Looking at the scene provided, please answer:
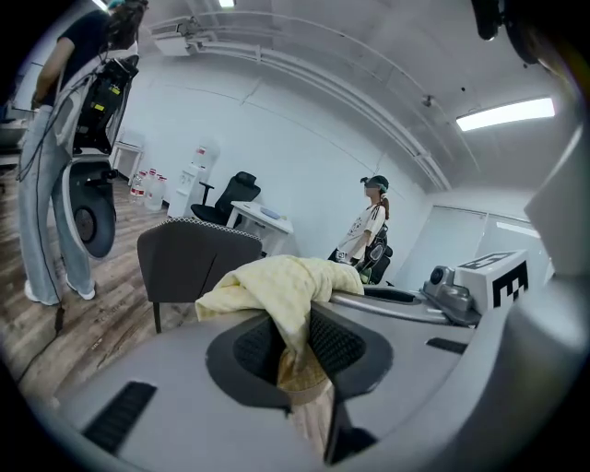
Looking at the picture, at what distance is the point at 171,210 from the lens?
62.70 inches

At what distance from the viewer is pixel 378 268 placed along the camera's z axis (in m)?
2.22

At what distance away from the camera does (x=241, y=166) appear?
182.6 centimetres

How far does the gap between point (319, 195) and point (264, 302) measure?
2.07m

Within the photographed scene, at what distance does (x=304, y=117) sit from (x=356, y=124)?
0.86 metres

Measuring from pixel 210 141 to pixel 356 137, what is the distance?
2207 mm

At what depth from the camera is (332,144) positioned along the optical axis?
186.8 centimetres

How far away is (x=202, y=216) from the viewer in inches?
52.36

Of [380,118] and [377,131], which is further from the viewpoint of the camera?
[377,131]

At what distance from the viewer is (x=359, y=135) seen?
1.87 metres

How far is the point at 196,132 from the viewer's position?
160.7 cm

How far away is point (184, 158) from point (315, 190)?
2.13m

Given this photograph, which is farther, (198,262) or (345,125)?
(345,125)

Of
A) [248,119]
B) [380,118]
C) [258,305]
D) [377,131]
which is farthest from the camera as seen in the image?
[377,131]

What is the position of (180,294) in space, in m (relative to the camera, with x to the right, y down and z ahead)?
(-0.418, 0.215, 0.397)

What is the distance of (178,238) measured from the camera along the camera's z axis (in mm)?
283

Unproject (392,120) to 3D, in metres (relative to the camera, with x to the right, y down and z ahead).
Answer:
(1.330, -1.590, 1.349)

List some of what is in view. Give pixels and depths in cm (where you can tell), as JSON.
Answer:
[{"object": "garment", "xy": [282, 282]}, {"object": "chair", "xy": [189, 262], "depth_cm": 34.1}]
